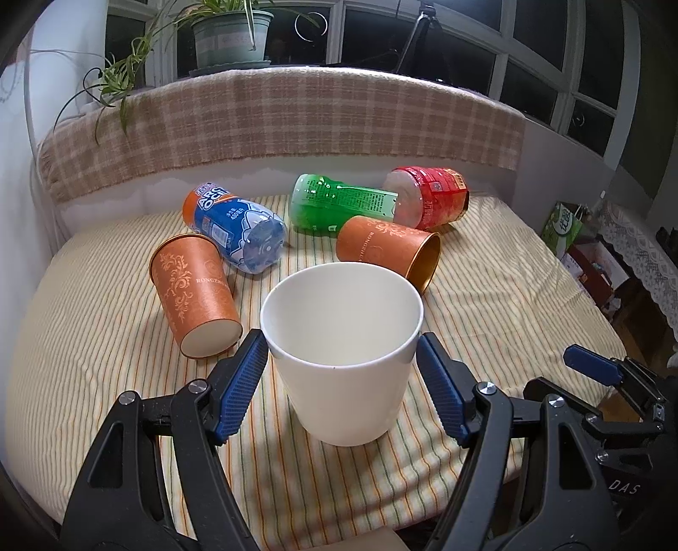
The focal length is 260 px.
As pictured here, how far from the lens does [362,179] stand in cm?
41.1

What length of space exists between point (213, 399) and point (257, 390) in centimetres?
11.8

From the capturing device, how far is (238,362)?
8.7 centimetres

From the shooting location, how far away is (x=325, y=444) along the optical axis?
0.485 feet

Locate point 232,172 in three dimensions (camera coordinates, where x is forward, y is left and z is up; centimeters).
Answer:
(35.1, 16.1, 14.4)

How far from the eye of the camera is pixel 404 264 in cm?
20.2

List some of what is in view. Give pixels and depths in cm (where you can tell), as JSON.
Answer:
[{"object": "red snack can", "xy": [428, 196], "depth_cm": 27.7}, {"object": "green bottle", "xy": [339, 203], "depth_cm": 27.9}, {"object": "blue bottle", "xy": [237, 231], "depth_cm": 22.0}, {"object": "white cup", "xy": [344, 352], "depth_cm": 16.2}, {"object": "plaid-covered ledge", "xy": [296, 118], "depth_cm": 31.7}, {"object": "potted plant", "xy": [231, 36]}]

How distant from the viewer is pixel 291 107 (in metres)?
0.303

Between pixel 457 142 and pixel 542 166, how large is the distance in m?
0.306

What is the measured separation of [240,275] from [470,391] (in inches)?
9.44

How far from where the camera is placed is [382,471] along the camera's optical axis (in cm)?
13.5

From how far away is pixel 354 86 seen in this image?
11.82 inches

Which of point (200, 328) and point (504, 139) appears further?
point (504, 139)

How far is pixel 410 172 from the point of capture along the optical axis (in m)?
0.282

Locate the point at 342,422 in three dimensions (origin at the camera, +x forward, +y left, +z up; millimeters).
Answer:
(115, -1, -77)

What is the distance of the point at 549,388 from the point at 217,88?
1.441ft

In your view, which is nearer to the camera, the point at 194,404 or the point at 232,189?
the point at 194,404

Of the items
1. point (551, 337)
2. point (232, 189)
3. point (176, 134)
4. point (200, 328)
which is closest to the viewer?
point (200, 328)
